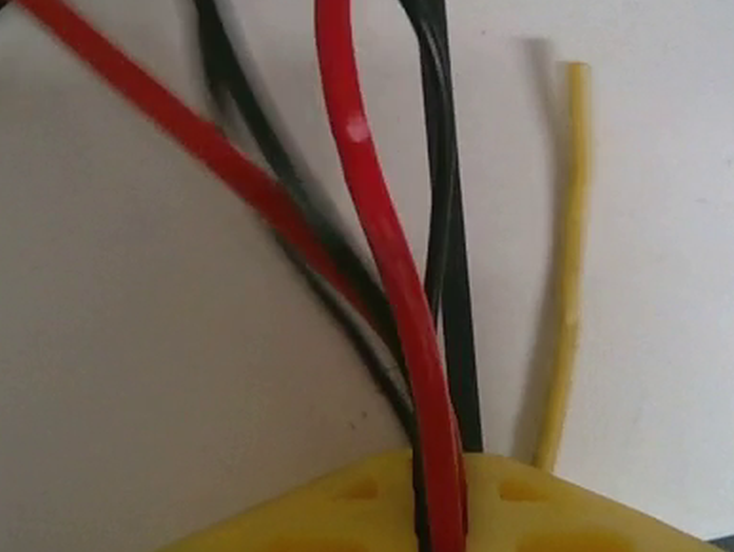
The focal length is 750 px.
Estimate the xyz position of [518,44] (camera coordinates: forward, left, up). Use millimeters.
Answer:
(94, -20, 30)

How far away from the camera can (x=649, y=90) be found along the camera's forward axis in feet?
0.320

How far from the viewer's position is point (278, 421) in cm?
9.2

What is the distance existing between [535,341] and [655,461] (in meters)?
0.024

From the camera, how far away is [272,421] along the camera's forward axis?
9.2 centimetres

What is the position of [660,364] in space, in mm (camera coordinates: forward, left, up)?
(100, -40, -12)

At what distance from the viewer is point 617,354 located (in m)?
0.099

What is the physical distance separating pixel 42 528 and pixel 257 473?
0.078 feet

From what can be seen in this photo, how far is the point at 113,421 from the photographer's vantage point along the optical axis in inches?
3.50

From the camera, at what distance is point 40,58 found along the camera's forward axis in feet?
0.279

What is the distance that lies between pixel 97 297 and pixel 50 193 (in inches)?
0.50

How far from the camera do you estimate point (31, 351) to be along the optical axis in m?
0.087

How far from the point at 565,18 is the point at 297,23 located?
1.38 inches

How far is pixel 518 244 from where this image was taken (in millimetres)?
96

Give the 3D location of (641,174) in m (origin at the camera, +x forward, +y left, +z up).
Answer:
(0.098, -0.037, 0.014)

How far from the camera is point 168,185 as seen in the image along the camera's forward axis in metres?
0.088

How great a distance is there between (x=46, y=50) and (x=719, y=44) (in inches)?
3.40

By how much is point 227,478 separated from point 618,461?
51mm
